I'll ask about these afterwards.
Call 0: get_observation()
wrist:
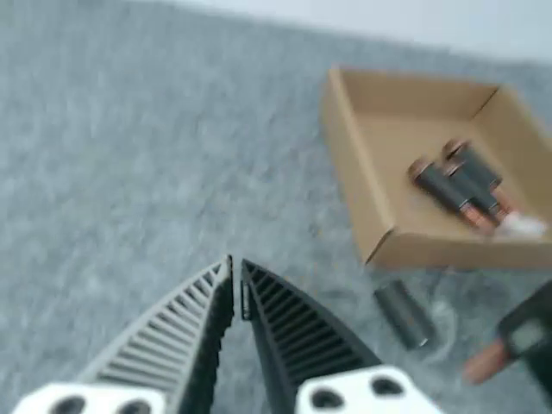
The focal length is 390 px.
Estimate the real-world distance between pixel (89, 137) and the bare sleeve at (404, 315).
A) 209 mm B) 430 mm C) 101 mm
A) 209 mm
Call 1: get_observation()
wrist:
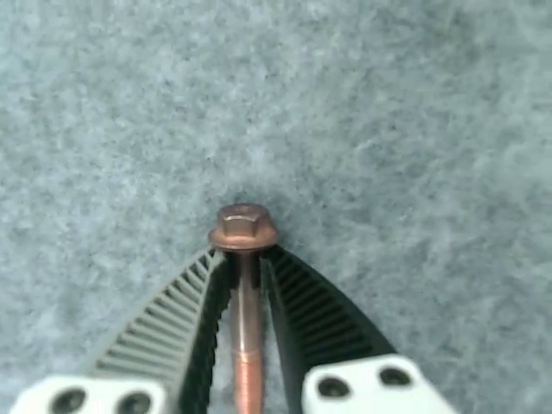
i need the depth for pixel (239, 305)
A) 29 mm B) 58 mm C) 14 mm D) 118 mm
D) 118 mm
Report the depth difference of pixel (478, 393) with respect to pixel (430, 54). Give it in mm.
22 mm
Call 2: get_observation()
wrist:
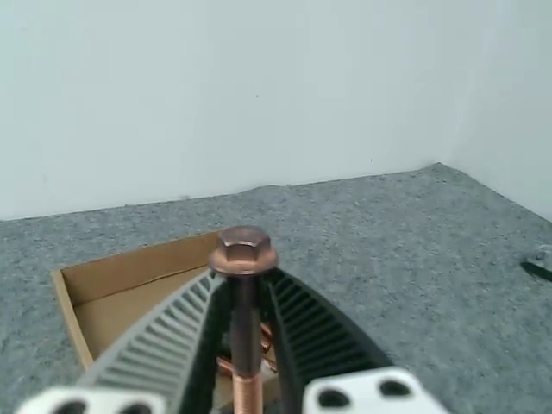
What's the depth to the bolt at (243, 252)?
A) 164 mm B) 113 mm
B) 113 mm
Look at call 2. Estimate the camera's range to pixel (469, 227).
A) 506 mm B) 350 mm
A) 506 mm
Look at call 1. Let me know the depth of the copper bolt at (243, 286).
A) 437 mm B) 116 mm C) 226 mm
B) 116 mm
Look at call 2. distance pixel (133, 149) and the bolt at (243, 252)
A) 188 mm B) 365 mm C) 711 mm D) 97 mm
B) 365 mm
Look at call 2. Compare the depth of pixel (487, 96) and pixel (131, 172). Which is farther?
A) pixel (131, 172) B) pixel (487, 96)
B) pixel (487, 96)
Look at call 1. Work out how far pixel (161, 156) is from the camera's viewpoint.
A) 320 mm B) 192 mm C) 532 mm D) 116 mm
D) 116 mm
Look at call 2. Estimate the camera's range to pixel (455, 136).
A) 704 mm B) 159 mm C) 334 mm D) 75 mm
A) 704 mm
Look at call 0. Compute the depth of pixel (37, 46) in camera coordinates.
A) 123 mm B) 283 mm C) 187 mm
B) 283 mm
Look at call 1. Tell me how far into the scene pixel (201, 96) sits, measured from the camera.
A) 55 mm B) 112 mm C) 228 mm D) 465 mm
B) 112 mm
